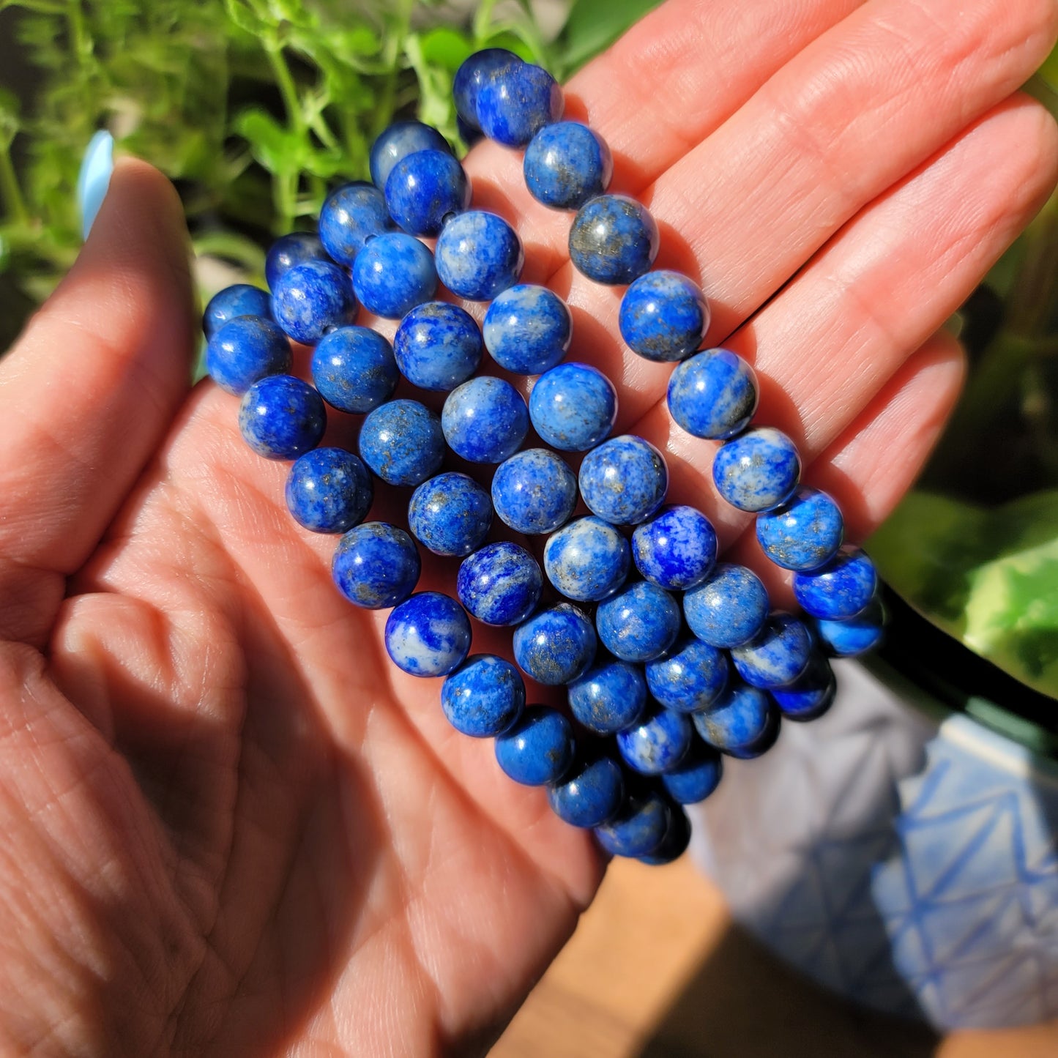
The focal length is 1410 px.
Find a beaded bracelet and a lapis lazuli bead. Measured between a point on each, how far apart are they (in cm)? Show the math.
Beaded bracelet: pixel (679, 594), depth ≈ 13.1 cm
Lapis lazuli bead: pixel (567, 165), depth ≈ 12.8 cm
Gap across the image ≈ 4.1 cm
Depth gap = 13.1 - 12.8 = 0.3 cm
Total distance = √(gap across the image² + depth gap²) = √(4.1² + 0.3²) = 4.1 cm
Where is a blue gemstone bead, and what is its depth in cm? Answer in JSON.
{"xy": [663, 316], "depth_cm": 12.5}
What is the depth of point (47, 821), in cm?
11.0
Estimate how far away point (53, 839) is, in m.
0.11
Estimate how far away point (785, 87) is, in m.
0.13
